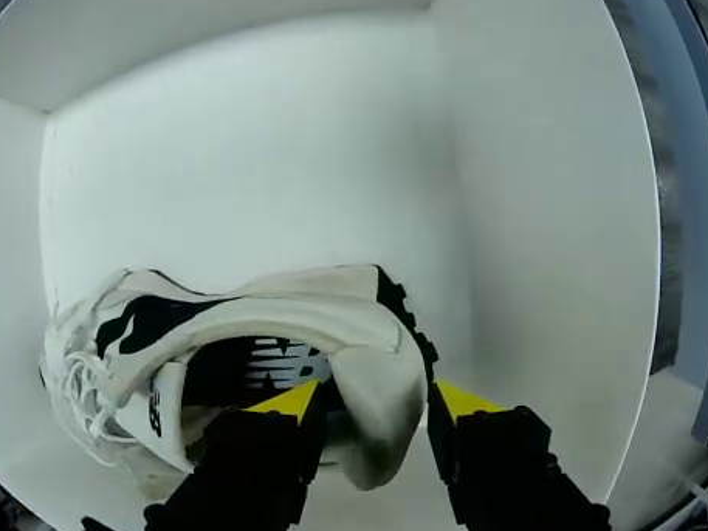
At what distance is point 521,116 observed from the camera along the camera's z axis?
4.24 inches

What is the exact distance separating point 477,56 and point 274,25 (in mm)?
145

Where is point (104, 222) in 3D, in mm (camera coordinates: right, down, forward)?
(-193, -32, 197)

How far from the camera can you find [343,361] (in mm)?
101

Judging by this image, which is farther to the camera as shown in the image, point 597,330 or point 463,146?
point 463,146

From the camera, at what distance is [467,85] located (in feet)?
0.51

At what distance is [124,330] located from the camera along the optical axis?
142mm

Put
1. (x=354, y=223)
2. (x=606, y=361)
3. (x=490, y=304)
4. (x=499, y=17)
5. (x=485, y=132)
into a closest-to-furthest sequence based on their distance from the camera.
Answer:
(x=606, y=361), (x=499, y=17), (x=485, y=132), (x=490, y=304), (x=354, y=223)

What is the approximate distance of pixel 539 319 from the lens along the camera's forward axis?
0.12m

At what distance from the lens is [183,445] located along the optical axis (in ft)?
0.32

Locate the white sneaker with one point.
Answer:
[240, 344]

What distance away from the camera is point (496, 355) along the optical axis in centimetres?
16.2

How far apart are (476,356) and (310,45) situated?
23.3cm

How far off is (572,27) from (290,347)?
0.18 meters

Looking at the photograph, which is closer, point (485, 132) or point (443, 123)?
point (485, 132)

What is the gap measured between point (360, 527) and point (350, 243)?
234mm

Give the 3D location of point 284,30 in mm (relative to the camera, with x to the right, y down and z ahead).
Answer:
(-52, -164, 183)

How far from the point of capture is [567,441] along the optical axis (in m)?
0.09
